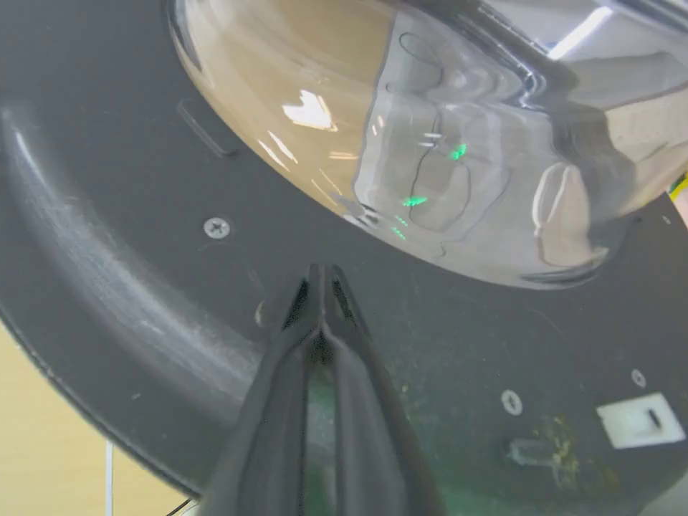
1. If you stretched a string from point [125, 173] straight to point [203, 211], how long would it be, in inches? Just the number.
1.2
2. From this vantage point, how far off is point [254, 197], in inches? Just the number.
5.4
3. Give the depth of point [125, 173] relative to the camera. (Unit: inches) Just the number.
4.8
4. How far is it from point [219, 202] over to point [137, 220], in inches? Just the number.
1.2
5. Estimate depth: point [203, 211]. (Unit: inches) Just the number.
5.0
